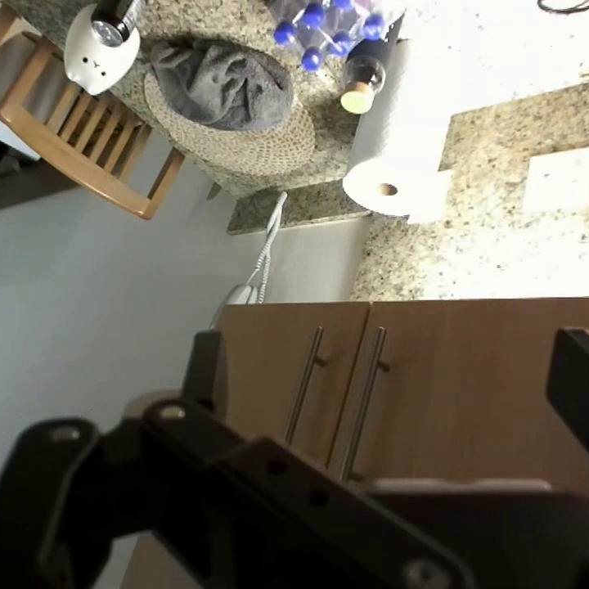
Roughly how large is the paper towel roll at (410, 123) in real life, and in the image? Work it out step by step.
Actual span ~ 32.6 cm
Edges: (388, 214), (431, 42)
Apparent span = sqrt((431 - 388)**2 + (214 - 42)**2) = 177 px
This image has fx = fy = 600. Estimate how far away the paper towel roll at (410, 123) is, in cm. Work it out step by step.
Depth = focal length * actual span / apparent span = 600 * 32.6 / 177 = 110.5 cm
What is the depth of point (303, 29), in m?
0.983
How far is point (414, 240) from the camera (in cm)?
117.1
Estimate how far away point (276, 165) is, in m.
1.412
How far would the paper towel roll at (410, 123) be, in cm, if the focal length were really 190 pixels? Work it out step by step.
Depth = focal length * actual span / apparent span = 190 * 32.6 / 177 = 35.0 cm
